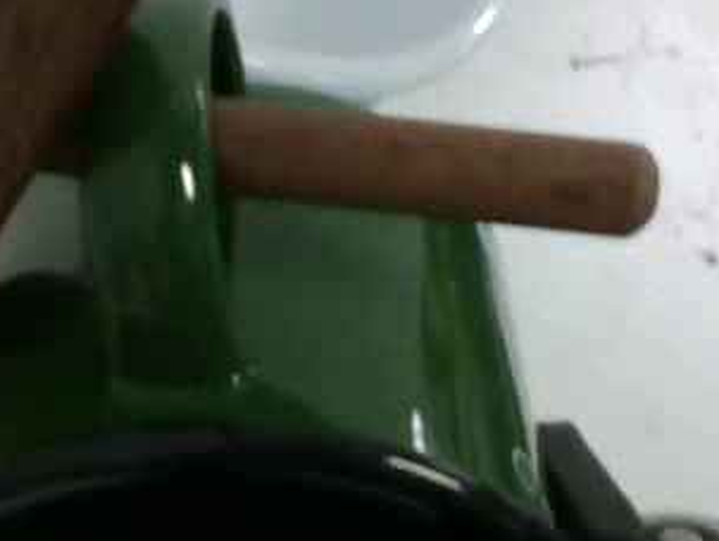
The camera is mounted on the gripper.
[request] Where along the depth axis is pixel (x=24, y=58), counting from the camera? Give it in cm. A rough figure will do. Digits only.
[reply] 13
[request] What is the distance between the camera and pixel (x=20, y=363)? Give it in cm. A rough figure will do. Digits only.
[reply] 14
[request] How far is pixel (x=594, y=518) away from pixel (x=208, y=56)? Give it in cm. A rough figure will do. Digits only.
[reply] 7
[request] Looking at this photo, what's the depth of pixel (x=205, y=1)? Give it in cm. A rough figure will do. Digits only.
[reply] 17
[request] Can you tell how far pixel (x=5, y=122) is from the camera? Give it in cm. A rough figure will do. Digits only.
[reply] 13
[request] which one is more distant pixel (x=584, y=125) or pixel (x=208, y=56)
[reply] pixel (x=584, y=125)
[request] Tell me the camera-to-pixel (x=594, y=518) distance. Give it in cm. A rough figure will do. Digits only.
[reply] 16
